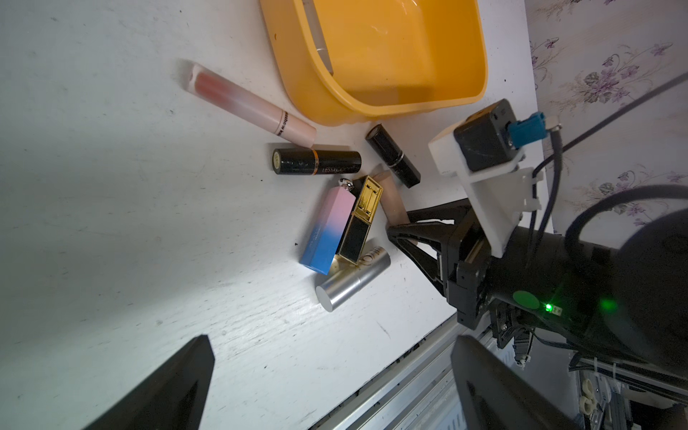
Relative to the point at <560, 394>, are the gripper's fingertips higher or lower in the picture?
higher

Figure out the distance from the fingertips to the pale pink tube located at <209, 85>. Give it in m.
0.165 m

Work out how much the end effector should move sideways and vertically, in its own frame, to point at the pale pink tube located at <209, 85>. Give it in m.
left 0.085 m; up 0.086 m

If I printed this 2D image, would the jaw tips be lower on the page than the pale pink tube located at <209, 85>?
yes

